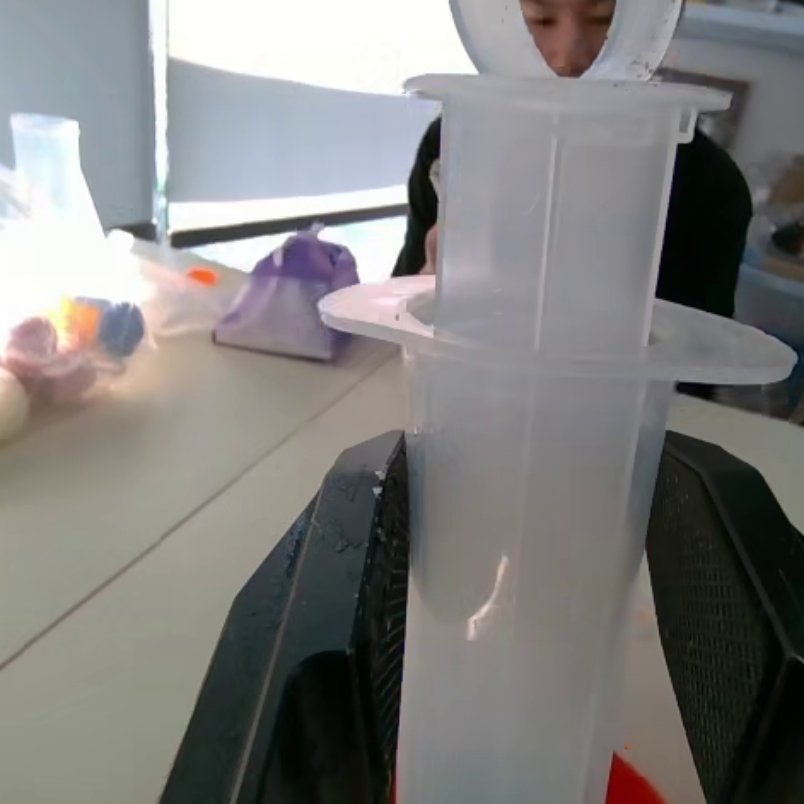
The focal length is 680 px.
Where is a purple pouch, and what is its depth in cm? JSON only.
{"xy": [273, 318], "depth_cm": 52.6}
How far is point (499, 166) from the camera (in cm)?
7.9
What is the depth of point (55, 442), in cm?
38.2
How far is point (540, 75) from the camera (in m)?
0.077
